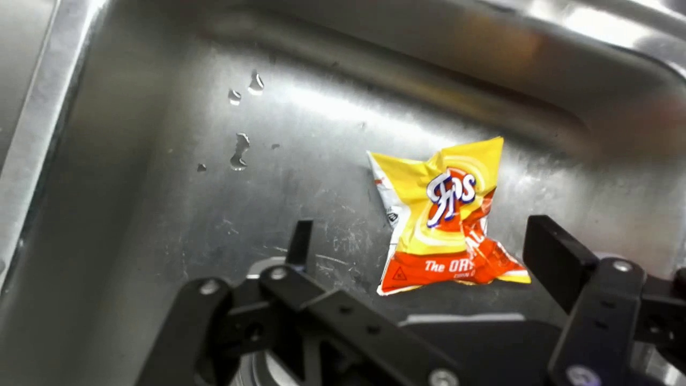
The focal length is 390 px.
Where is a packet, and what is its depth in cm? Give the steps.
Location: (437, 192)
Edges: (442, 150), (453, 279)
Apparent size = sqrt((453 - 442)^2 + (279 - 150)^2) = 129 px
Real size: about 10.6 cm
Distance from the camera = focal length * real size / apparent size = 390 * 10.6 / 129 = 32.0 cm
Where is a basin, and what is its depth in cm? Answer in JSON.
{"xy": [146, 207], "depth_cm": 33.5}
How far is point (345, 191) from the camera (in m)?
0.333
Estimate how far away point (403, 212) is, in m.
0.325
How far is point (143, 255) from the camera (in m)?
0.338
